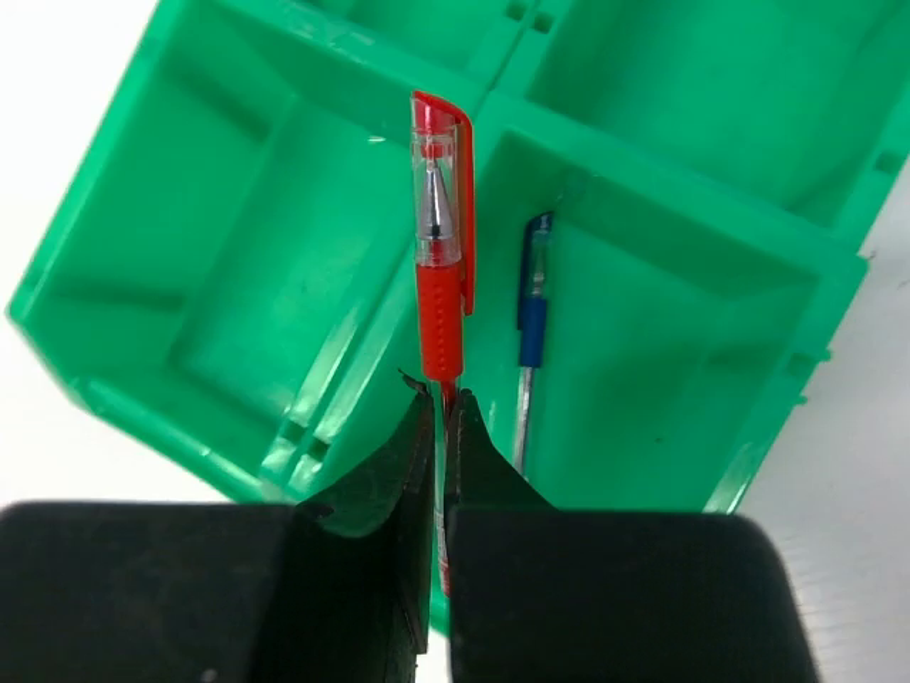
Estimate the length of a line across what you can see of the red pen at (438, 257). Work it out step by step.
Real size ≈ 1.3 cm
Edges: (415, 258), (473, 256)
Size in pixels = sqrt((473 - 415)^2 + (258 - 256)^2) = 58 px
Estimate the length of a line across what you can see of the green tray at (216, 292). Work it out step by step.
Real size ≈ 26.2 cm
Edges: (36, 255), (856, 255)
Size in pixels = 856 - 36 = 820 px
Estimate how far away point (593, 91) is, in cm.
24.7
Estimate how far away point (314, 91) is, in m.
0.239
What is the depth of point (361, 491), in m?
0.084
